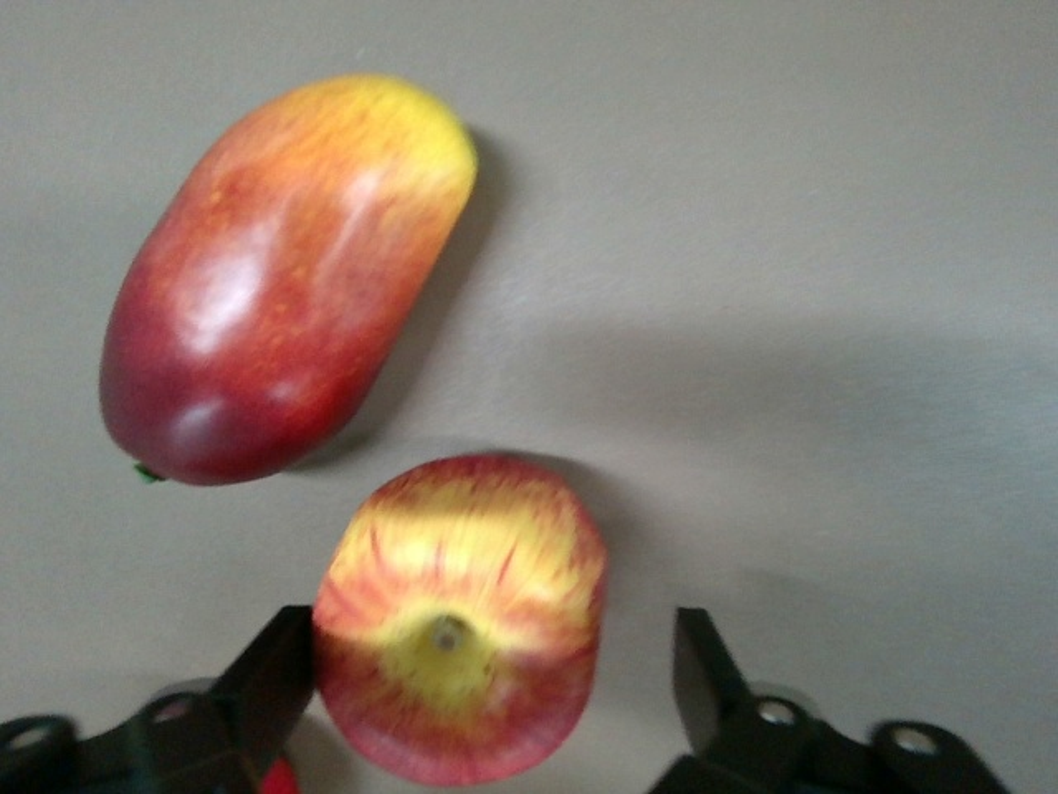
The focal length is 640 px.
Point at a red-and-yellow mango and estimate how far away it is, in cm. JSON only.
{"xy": [273, 283], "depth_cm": 14.4}
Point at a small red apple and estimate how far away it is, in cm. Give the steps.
Position in the image: (458, 616)
Endpoints: (313, 620), (602, 620)
Apparent size = 602 − 313 = 289 px
Physical size ≈ 6.3 cm
Distance from the camera = focal length × physical size / apparent size = 640 × 6.3 / 289 = 14.0 cm
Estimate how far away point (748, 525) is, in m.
0.182
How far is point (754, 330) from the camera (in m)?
0.178
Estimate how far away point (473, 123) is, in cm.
18.5
